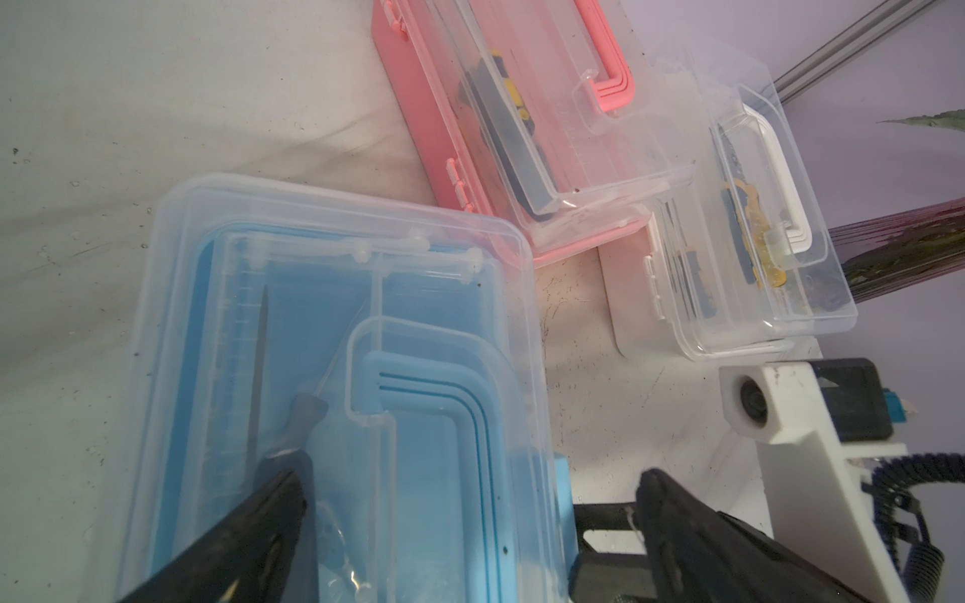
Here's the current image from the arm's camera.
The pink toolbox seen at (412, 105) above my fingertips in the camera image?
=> yes
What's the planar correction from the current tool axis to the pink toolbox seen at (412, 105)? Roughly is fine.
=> left by 5 centimeters and up by 9 centimeters
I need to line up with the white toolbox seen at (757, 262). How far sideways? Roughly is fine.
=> right by 24 centimeters
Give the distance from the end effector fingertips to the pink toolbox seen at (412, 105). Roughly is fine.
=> 27 centimeters
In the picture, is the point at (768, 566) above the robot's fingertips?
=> no
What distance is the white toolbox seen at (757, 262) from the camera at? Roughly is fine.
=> 28 centimeters
